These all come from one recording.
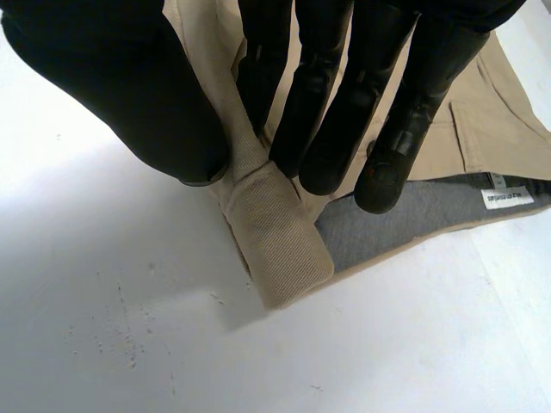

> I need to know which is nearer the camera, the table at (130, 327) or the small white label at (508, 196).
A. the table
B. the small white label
A
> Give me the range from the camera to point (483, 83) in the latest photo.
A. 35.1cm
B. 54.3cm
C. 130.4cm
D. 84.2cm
A
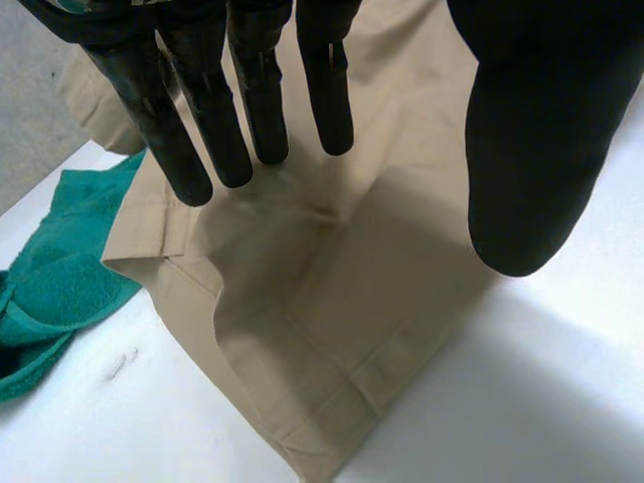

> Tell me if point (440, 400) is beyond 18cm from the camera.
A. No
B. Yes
A
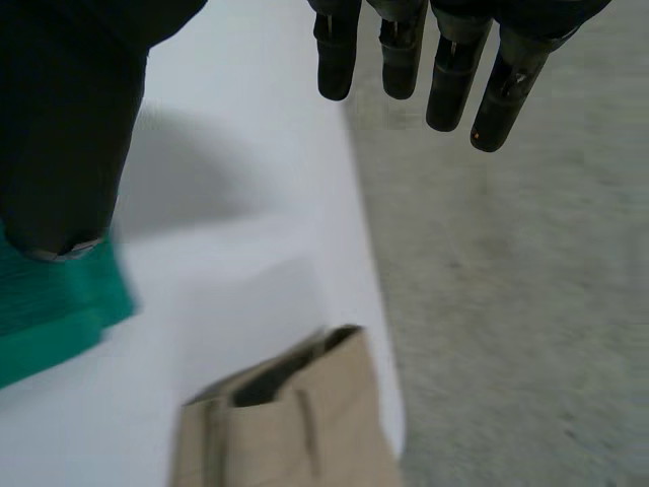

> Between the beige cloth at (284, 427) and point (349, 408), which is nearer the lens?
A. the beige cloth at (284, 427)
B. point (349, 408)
A
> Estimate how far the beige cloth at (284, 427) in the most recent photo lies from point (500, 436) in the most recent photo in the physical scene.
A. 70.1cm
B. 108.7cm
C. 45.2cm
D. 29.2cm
C
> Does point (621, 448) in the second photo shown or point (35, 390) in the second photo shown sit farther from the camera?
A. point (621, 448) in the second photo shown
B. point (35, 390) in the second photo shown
B
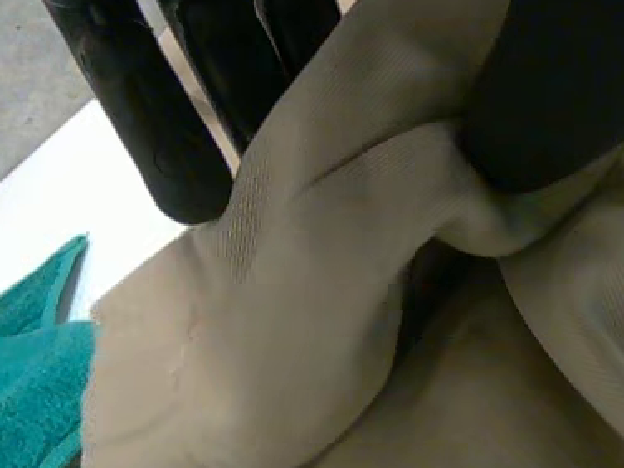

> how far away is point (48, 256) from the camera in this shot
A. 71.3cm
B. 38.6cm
B
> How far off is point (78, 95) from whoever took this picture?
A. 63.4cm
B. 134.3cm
A
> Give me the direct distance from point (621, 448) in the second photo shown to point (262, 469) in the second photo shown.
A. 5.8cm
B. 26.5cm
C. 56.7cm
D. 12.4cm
D
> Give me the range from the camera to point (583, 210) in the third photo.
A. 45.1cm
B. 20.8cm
A
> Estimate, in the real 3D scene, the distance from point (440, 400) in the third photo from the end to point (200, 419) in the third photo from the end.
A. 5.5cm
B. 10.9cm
B
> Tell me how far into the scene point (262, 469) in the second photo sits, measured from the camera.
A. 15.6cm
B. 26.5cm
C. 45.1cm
A
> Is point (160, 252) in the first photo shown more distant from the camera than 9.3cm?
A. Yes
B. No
A
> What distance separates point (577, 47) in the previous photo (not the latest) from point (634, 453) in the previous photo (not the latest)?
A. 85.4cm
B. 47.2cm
B
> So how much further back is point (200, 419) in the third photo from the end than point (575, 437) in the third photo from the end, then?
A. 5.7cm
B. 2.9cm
A
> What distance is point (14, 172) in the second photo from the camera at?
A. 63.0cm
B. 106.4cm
A
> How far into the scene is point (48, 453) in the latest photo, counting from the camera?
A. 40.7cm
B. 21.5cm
B
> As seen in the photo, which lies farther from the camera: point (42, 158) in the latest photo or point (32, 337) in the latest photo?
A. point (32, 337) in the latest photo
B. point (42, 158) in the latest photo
B
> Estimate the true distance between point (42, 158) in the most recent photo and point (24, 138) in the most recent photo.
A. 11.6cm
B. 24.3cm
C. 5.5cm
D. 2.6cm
C
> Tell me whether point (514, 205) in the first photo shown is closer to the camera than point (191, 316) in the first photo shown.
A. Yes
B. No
B
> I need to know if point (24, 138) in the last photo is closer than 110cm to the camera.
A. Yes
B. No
A
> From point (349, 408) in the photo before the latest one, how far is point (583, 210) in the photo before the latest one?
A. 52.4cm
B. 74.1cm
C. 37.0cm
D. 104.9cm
C
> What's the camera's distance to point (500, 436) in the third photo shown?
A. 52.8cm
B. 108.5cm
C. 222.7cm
A
